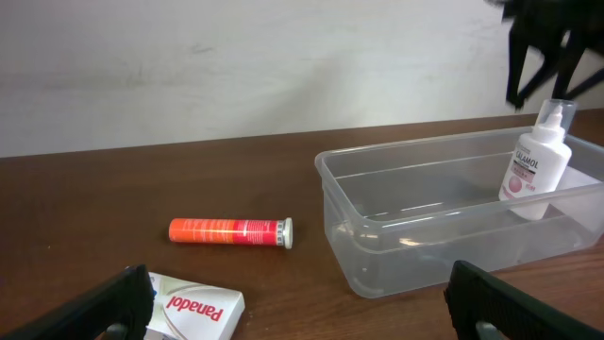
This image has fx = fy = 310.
Would you say the box located at (393, 228) is less than 300 mm from the gripper's fingertips?

Yes

Give the depth of the white spray bottle relative to the camera. [mm] Leave out the unit.

335

lateral offset of the white spray bottle from the gripper fingers (mm)?

265 to the right

